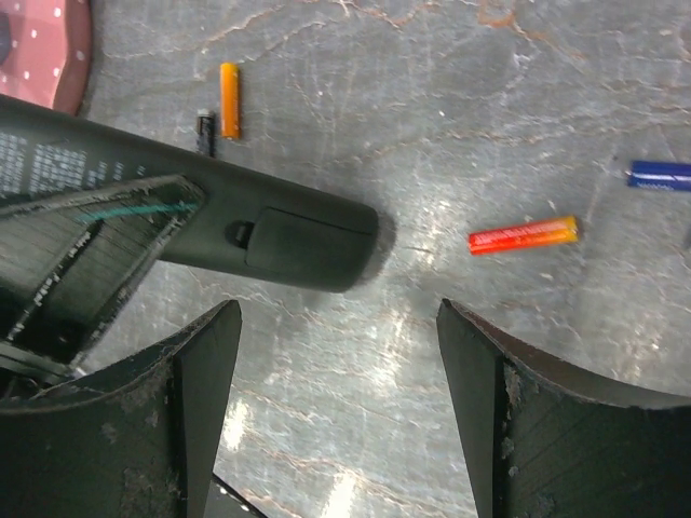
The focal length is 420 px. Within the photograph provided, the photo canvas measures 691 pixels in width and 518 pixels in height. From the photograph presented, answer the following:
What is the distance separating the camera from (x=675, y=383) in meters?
0.161

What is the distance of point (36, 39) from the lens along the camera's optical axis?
336mm

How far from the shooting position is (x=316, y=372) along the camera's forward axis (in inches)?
9.29

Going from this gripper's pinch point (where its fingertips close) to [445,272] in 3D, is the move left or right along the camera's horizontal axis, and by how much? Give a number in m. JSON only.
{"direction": "right", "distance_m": 0.050}

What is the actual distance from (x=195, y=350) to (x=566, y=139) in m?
0.164

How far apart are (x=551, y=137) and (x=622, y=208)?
0.040m

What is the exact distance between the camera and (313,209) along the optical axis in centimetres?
18.3

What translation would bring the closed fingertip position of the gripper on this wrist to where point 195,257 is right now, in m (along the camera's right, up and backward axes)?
(-0.058, 0.019, -0.021)

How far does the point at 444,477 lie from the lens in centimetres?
20.5

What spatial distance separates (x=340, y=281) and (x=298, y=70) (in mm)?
122

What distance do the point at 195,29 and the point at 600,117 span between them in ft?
0.784

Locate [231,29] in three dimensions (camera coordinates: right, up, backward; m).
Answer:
(-0.068, 0.140, -0.254)

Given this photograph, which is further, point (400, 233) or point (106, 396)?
point (400, 233)

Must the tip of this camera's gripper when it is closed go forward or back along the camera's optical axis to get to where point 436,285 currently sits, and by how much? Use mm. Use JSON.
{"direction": "forward", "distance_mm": 53}

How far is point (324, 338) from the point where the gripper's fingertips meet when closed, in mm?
88

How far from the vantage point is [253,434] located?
260 millimetres

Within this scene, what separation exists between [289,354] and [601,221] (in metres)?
0.170

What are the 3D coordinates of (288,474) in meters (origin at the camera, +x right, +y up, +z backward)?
(-0.032, -0.127, -0.249)

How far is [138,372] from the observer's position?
86mm

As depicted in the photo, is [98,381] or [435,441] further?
[435,441]

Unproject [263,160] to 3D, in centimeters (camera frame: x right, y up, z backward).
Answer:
(-4.7, 5.8, -24.7)

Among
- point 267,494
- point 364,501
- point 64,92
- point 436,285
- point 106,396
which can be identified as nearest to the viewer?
point 106,396

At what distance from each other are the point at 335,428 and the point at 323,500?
0.044m

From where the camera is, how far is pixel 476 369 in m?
0.110

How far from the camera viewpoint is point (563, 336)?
0.178m

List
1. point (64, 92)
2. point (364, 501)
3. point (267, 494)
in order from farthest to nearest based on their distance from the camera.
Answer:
point (64, 92) → point (267, 494) → point (364, 501)

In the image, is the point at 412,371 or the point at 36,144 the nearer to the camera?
the point at 36,144
